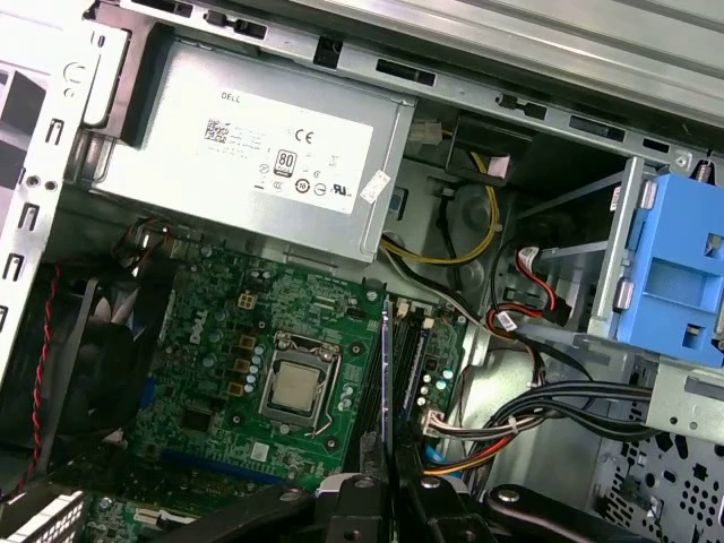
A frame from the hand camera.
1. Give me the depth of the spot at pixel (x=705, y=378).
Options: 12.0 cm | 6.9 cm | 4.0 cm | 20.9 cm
20.9 cm
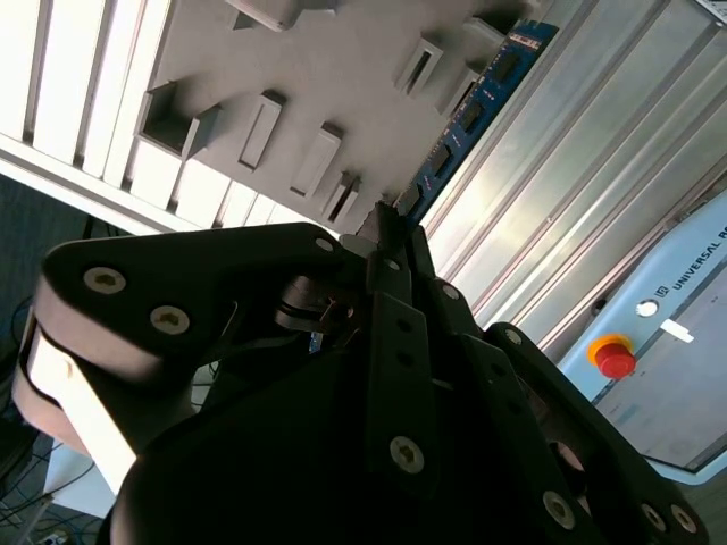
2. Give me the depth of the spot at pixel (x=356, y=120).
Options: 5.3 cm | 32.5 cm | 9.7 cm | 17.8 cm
32.5 cm
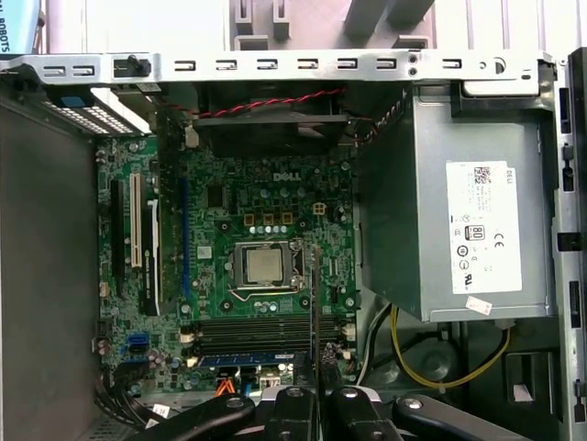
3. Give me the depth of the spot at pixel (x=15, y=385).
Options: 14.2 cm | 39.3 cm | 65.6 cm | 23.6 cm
23.6 cm
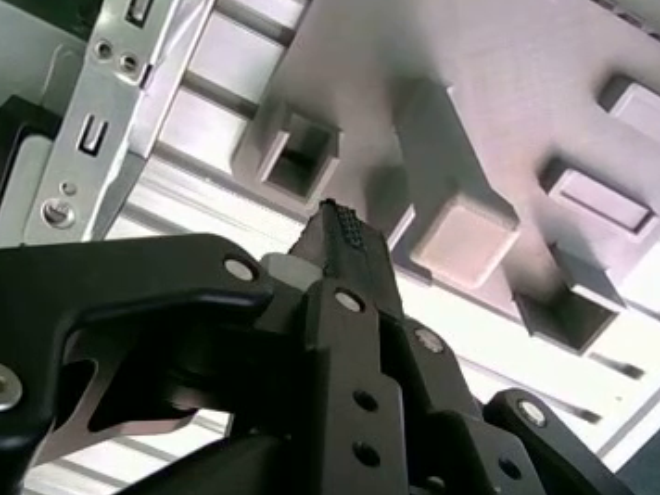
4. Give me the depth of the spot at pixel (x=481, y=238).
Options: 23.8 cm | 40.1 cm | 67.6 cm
23.8 cm
